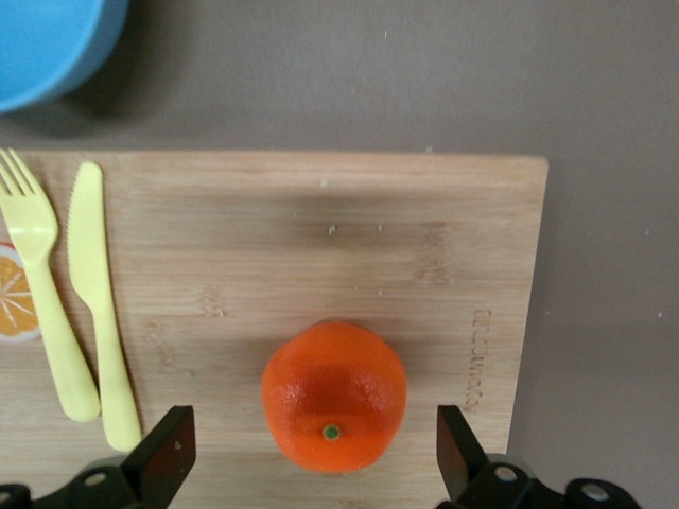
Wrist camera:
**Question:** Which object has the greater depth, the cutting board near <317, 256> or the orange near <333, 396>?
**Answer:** the cutting board

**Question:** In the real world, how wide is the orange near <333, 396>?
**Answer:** 0.073 m

